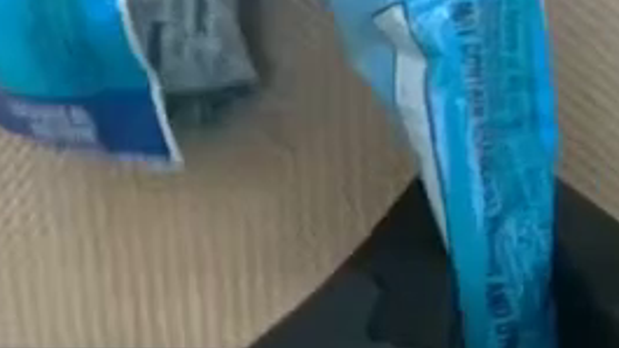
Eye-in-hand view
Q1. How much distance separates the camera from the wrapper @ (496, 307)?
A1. about 8.1cm

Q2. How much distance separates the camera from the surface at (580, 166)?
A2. about 11.1cm

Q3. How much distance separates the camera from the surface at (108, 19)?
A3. about 9.2cm

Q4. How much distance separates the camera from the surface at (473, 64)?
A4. about 7.8cm

